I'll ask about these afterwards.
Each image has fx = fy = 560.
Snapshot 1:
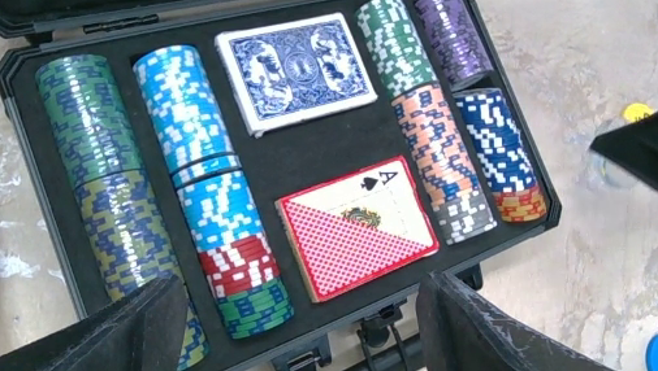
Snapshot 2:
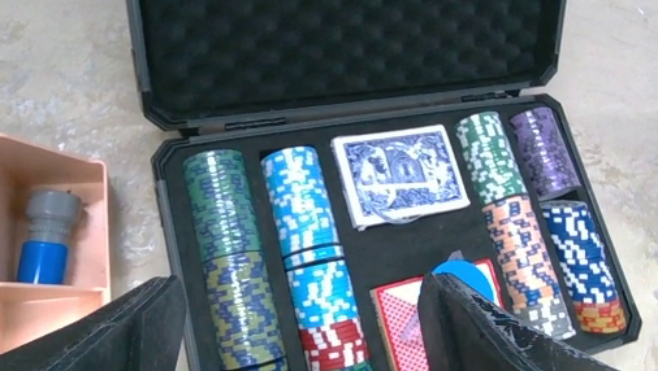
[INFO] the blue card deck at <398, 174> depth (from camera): 0.394 meters
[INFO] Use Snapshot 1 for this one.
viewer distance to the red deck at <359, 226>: 0.341 meters
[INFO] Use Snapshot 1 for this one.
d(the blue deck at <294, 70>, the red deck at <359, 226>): 0.105 meters
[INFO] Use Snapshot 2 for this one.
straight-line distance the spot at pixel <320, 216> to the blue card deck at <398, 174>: 0.070 meters
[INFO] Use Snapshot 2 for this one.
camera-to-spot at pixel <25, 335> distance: 0.329 meters
